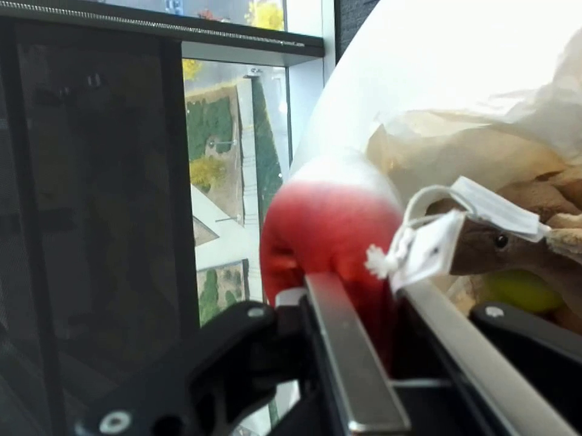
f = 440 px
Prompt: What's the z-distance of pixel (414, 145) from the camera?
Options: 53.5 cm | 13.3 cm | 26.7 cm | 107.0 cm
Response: 26.7 cm

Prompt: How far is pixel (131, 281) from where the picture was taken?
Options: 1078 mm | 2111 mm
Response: 1078 mm

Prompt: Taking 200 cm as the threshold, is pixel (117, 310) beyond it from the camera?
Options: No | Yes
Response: No

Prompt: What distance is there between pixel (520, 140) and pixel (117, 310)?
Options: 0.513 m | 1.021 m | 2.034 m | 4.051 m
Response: 1.021 m

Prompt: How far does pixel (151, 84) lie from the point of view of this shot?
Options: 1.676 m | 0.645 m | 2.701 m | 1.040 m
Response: 1.040 m

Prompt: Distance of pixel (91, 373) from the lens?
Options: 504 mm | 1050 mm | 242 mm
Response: 1050 mm

